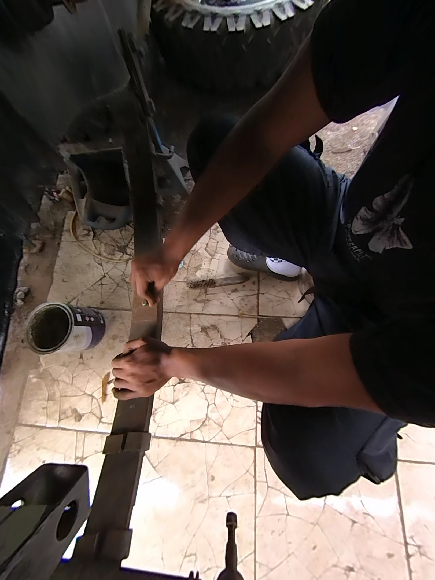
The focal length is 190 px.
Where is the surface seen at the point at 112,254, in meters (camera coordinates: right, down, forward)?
(-0.408, -0.139, 0.745)

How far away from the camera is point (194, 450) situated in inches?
23.23

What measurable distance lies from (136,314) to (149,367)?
13.5cm

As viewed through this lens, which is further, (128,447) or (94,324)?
(94,324)

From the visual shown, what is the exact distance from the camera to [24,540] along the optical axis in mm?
144

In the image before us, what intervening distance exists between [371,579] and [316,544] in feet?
0.455

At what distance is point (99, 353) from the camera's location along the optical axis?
665 millimetres

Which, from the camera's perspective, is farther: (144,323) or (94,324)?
(94,324)

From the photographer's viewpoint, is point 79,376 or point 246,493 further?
point 79,376

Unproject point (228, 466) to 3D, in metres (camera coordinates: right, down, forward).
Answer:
(0.032, 0.529, 0.576)

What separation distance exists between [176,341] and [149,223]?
0.396 metres

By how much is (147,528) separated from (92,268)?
0.819 meters

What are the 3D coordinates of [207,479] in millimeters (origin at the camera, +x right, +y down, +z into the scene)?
(-29, 559, 567)

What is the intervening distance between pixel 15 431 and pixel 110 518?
0.603 metres

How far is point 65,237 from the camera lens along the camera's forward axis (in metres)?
0.757

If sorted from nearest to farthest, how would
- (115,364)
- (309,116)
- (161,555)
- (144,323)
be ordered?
(309,116) < (115,364) < (144,323) < (161,555)

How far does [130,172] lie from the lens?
0.438 m

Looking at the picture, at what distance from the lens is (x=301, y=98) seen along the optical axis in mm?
225

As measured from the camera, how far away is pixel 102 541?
25.8cm

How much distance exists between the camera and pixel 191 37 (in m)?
0.657

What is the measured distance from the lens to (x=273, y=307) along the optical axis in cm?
66.8

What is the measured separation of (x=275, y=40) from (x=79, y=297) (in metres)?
1.134

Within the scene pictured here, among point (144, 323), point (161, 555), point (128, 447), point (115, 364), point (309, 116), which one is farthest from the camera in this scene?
point (161, 555)
